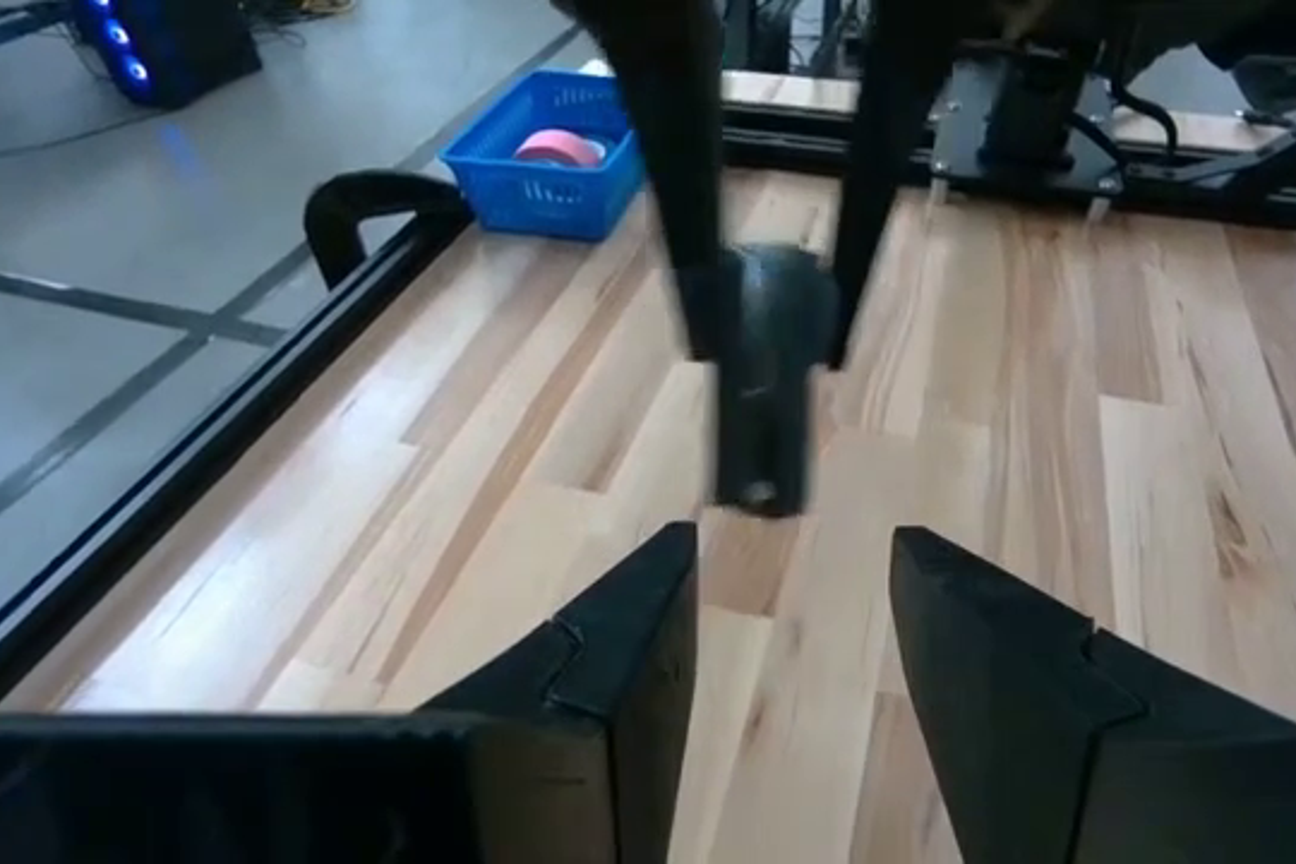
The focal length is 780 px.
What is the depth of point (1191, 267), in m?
0.491
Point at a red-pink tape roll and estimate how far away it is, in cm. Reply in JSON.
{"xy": [555, 145], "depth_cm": 50.2}
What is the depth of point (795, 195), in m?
0.563
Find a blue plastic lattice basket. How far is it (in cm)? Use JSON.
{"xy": [526, 195], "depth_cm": 50.4}
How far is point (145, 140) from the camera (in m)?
2.744
